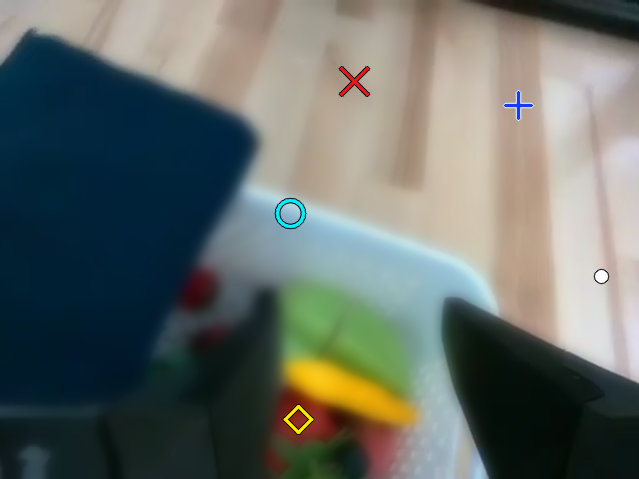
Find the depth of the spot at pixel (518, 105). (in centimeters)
Approx. 33.6 cm
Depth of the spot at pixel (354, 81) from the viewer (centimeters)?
Approx. 32.7 cm
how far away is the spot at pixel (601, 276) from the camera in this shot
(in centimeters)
Approx. 27.4 cm
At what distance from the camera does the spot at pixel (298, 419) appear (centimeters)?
Approx. 17.5 cm
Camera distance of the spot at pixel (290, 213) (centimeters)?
Approx. 18.2 cm
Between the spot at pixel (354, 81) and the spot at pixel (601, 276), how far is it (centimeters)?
Approx. 21.7 cm
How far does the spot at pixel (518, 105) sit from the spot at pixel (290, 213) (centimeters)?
Approx. 24.6 cm
